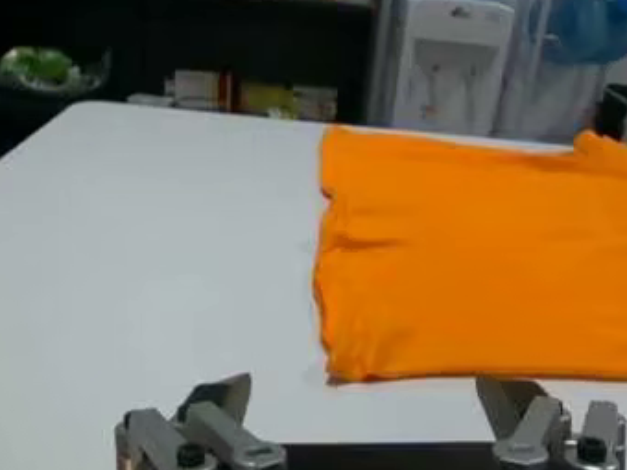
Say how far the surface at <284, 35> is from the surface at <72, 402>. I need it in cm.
182.4 centimetres
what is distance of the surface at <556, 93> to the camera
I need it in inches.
80.0 inches
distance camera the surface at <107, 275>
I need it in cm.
40.7 centimetres
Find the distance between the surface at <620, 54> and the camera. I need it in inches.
63.6 inches
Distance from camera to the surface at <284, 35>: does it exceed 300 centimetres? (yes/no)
no
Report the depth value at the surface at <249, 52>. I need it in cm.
200.0 centimetres
